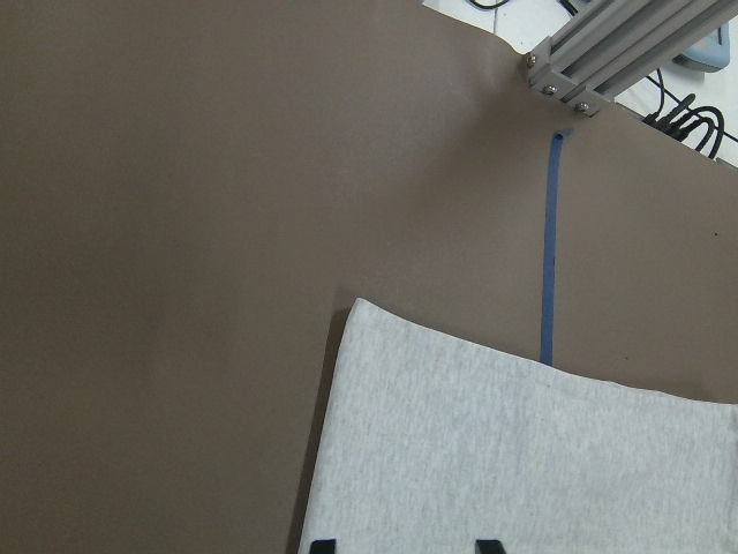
Prompt: what depth is the spot at [271, 130] at
(Unit: m) Roughly is fine.
Response: about 0.31 m

Prompt: Depth of the spot at [118, 380] from the viewer? (Unit: m) Roughly is fine.
Response: about 0.24 m

Prompt: What's the range from the camera to the spot at [270, 411]? (Unit: m) Roughly is fine.
Response: about 0.27 m

